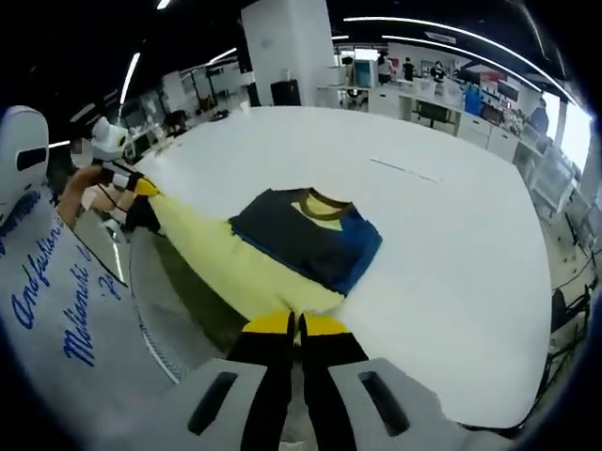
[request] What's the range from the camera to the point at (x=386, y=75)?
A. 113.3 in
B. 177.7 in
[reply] A.
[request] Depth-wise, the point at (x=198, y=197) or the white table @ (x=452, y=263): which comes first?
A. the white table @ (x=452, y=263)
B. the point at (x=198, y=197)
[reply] A.
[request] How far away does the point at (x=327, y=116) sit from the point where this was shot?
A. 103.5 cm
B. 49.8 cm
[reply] A.
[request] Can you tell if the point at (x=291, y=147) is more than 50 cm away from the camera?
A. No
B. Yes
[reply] B.
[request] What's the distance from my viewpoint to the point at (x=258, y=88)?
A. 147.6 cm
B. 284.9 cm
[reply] B.
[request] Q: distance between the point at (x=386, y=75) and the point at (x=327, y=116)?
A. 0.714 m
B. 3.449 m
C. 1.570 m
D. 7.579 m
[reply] B.
